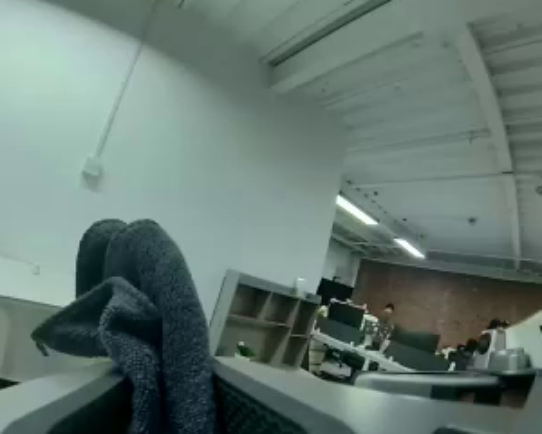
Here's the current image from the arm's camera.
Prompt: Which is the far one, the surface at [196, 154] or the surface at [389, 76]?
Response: surface at [389, 76]

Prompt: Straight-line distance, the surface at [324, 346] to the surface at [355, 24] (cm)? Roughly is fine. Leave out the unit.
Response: 483

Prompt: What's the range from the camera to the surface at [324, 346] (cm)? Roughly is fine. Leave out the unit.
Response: 492

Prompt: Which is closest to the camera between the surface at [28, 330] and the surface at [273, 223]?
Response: surface at [28, 330]

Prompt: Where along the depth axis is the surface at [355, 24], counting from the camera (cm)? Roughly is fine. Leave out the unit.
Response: 162

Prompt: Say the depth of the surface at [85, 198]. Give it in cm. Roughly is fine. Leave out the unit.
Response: 115

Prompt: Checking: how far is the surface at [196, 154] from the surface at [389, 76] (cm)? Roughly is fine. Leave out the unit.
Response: 155

